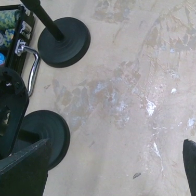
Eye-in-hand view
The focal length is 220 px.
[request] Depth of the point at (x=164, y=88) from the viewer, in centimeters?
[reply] 36.9 centimeters
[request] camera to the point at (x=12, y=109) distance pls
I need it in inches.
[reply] 8.7 inches
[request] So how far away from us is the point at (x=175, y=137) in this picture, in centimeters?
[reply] 33.6 centimeters
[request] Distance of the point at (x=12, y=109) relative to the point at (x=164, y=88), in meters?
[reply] 0.244 meters
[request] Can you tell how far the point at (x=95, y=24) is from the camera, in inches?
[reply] 18.3 inches
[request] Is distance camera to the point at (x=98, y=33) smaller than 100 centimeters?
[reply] Yes
